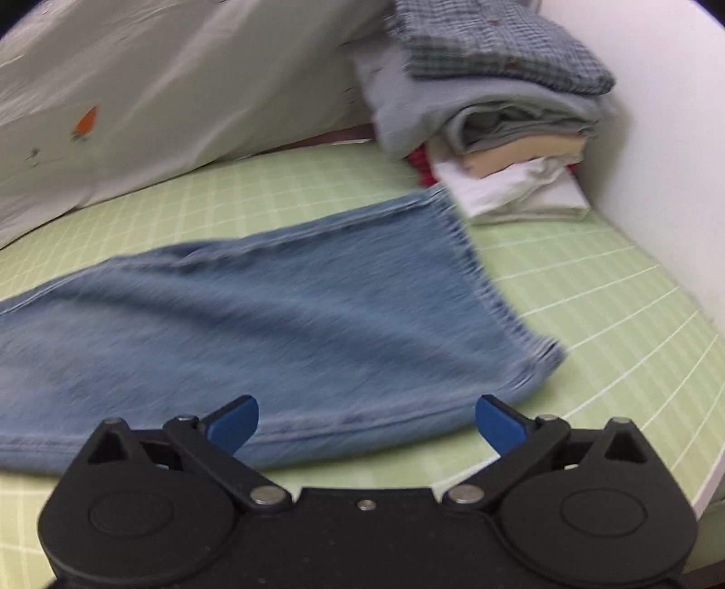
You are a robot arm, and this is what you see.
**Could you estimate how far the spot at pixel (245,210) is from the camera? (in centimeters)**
About 36.6 centimeters.

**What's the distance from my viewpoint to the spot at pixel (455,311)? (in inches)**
About 9.9 inches.

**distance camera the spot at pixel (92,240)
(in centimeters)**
About 32.5 centimeters.

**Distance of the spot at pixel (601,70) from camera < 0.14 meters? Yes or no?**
No.

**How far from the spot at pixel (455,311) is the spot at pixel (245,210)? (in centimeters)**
About 27.1 centimeters.

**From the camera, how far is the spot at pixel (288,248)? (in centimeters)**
About 27.4 centimeters.

